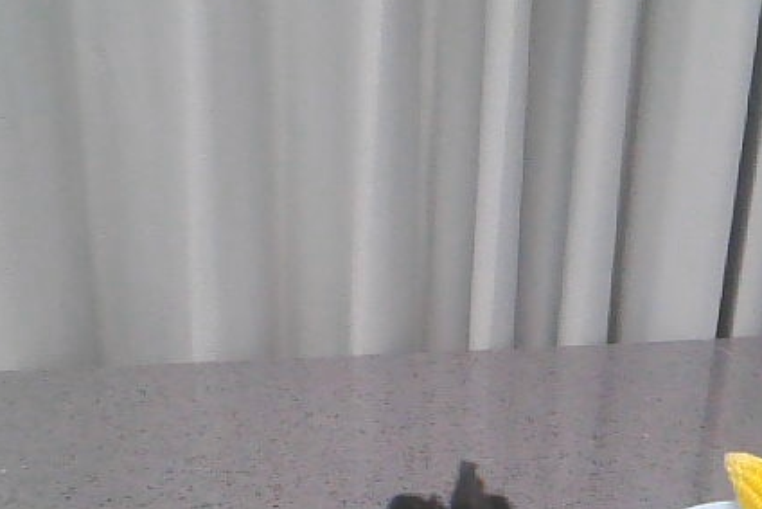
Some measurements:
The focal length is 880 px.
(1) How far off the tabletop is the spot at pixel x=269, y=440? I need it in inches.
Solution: 0.0 inches
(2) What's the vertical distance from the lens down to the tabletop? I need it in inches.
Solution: 9.8 inches
